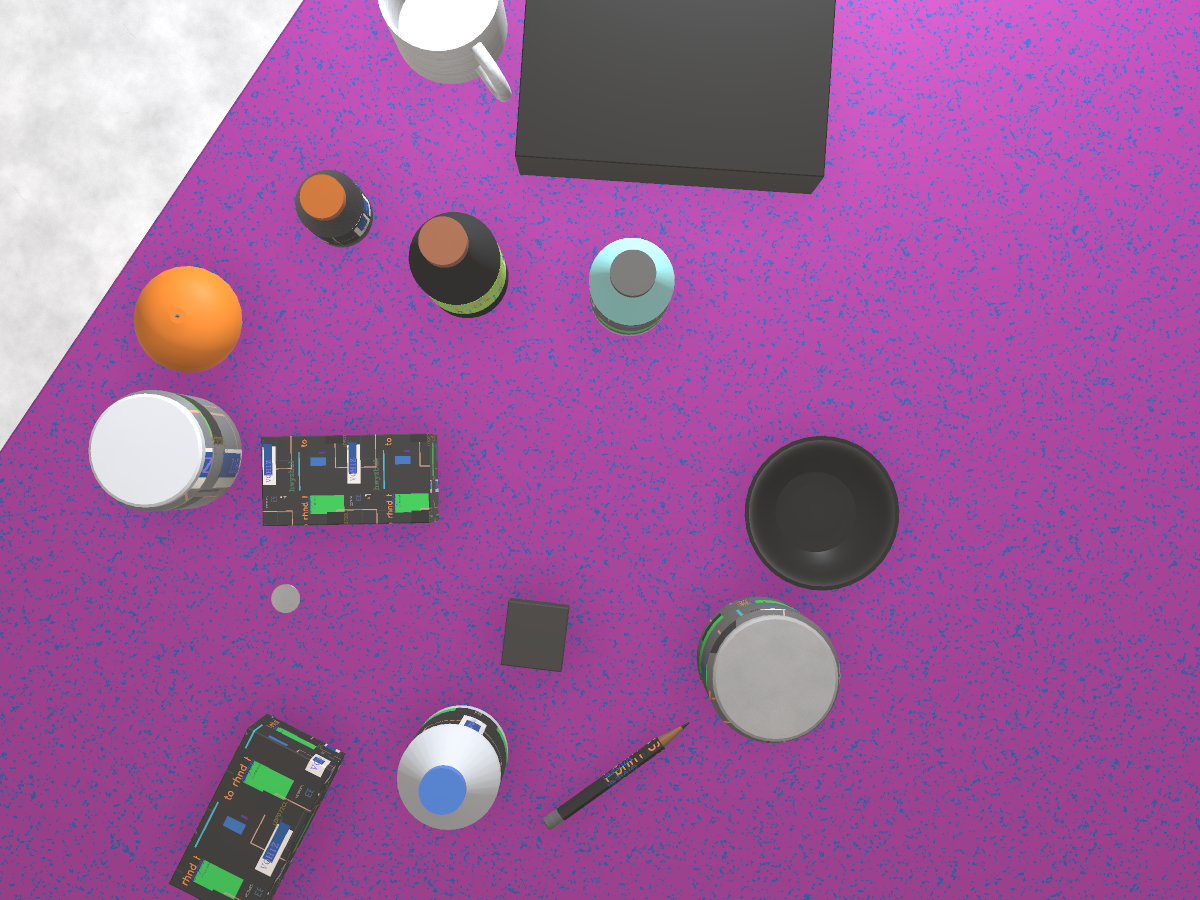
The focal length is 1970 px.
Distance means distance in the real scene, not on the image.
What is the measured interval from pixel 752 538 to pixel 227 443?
0.376 m

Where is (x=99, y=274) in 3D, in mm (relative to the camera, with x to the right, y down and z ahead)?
(-545, -191, 2149)

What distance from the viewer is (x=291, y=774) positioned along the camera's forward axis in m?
1.366

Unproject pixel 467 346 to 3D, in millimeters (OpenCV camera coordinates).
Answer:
(-97, -76, 1448)

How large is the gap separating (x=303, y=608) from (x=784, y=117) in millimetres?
495

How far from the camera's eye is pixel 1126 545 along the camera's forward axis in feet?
4.745

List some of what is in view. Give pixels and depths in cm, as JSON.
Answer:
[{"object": "mug", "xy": [450, 30], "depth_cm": 144.7}, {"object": "bottle", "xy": [630, 286], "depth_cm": 127.1}]

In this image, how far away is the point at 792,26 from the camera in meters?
1.364

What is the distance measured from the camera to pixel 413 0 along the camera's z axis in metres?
1.447

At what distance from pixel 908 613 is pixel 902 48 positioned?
1.360ft

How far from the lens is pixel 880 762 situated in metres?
1.445

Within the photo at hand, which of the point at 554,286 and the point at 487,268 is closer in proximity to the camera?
the point at 487,268

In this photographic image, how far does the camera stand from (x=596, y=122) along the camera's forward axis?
1364 millimetres

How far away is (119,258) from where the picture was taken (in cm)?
215.0

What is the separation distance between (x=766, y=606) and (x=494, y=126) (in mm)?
409

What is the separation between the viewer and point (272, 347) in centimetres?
144.8

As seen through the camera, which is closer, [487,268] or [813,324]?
[487,268]
